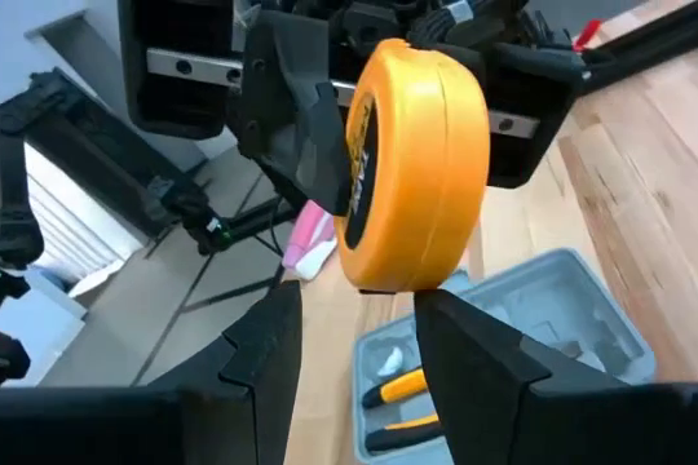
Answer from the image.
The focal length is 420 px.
Shift the hand to face the round orange tape measure at (418, 115): how much over and up or down in centimeters?
Answer:
right: 0.7, up: 4.7
